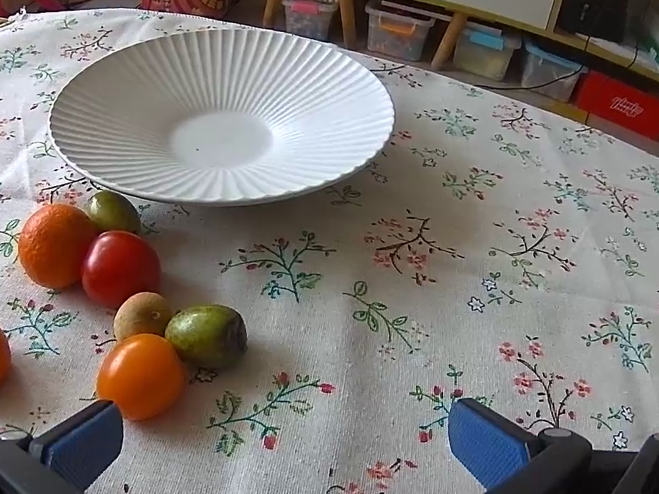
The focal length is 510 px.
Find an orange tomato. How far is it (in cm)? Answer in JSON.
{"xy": [144, 375], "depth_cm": 18.5}
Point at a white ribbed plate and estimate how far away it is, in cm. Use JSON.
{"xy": [215, 115], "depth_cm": 33.5}
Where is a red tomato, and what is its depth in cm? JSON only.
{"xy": [121, 264], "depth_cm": 21.9}
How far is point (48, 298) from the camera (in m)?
0.23
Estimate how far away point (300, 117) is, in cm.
32.4
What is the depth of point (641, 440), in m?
0.20
